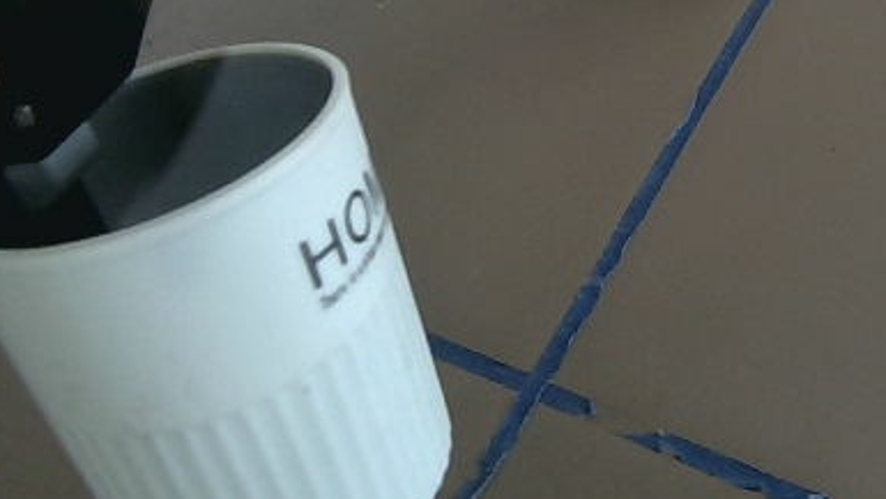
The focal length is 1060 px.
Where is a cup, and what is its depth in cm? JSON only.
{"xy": [219, 350], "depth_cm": 21.1}
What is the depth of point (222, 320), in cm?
20.9
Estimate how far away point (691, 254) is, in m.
0.491
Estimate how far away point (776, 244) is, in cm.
49.2
